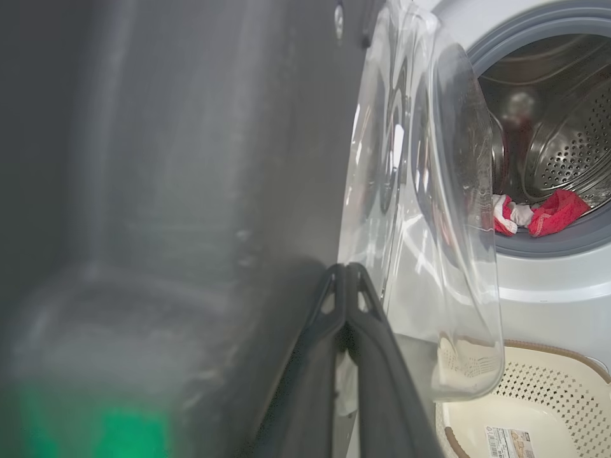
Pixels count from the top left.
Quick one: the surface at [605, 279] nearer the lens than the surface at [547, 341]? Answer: Yes
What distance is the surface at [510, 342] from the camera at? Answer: I'd say 49.8 cm.
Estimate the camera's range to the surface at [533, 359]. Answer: I'd estimate 48.8 cm.
